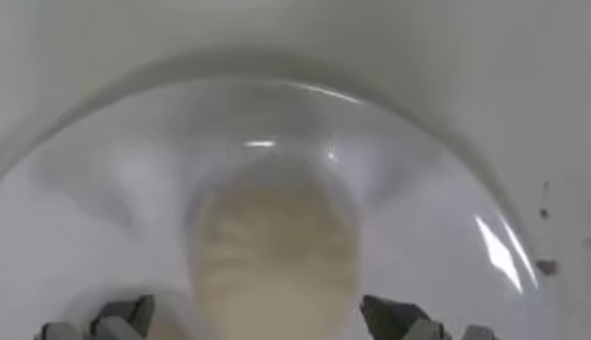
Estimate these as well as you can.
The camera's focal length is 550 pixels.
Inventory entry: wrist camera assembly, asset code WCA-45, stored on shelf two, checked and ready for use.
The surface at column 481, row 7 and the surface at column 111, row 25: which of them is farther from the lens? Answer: The surface at column 481, row 7.
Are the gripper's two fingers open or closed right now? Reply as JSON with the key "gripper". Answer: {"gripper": "open"}
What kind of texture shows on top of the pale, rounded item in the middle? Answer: Soft radiating folds or ridges
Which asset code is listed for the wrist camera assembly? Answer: WCA-45
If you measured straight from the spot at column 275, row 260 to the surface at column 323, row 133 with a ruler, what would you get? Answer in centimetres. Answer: 6.8 centimetres.
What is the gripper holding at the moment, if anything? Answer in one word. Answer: Nothing
